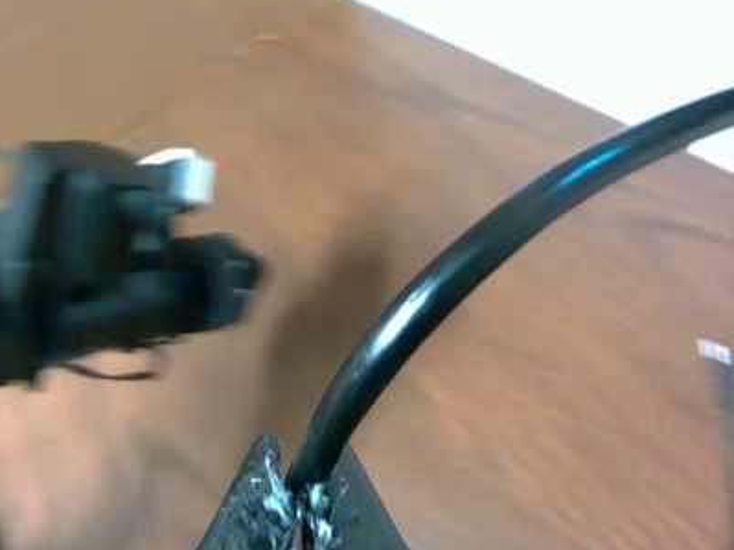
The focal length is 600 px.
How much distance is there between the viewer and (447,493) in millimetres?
454

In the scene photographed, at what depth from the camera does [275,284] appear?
0.61 m

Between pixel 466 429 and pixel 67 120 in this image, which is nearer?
pixel 466 429

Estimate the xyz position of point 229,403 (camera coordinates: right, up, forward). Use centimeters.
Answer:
(-12.7, -11.8, 53.5)

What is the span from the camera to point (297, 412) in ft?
1.70

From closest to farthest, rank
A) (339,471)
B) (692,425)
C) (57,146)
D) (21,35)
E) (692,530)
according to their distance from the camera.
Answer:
(339,471)
(57,146)
(692,530)
(692,425)
(21,35)

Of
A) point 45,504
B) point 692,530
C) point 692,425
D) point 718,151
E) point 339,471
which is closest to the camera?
point 339,471

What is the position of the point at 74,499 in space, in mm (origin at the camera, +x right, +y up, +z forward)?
(-264, -204, 508)

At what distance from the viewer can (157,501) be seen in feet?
1.61

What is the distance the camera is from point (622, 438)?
45.5 cm

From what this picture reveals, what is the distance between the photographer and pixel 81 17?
2.383ft

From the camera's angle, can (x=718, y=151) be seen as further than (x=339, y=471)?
Yes

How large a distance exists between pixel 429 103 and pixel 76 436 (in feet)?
1.76

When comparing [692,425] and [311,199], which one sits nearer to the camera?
[692,425]

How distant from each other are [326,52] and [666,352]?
0.59m

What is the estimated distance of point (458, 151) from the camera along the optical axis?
0.67m

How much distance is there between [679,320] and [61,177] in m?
0.46

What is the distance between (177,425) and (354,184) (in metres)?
0.32

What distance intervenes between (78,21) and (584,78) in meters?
0.61

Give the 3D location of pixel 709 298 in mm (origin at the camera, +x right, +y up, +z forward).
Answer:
(266, -19, 507)

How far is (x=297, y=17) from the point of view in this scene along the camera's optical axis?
2.975 feet

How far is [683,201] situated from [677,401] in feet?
0.64

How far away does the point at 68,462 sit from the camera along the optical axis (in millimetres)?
531
